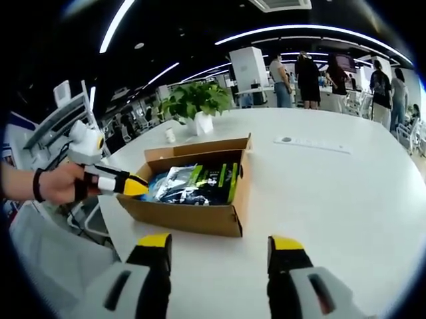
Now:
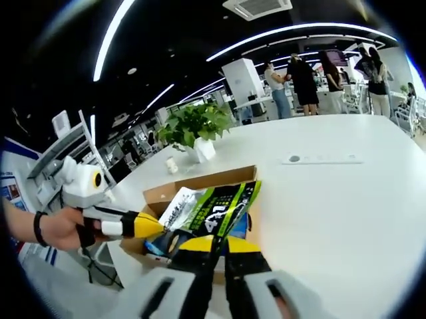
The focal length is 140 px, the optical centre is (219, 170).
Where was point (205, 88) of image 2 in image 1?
[209, 71]
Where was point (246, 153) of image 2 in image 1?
[243, 131]
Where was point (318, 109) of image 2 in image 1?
[319, 107]
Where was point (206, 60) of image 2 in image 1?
[215, 43]
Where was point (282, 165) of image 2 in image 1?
[274, 143]
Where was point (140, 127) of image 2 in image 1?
[139, 103]
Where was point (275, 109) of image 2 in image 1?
[276, 100]
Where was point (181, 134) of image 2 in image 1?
[184, 106]
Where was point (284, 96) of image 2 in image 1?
[287, 88]
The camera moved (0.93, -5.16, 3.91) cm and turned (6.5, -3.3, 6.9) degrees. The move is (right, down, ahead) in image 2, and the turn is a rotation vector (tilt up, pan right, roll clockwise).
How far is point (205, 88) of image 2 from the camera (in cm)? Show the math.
Match in image 1: (209, 71)
Lens distortion: too large to triangulate
Depth by eye ≈ 554.5 cm
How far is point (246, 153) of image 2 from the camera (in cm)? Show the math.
Match in image 1: (243, 131)
Lens distortion: small
With the camera's turn undone = (243, 131) rotated by (-6.5, 3.3, -6.9) degrees = (247, 144)
Disparity in y = 144 - 153 = -9 px, too small to triangulate
Depth by eye ≈ 61.5 cm
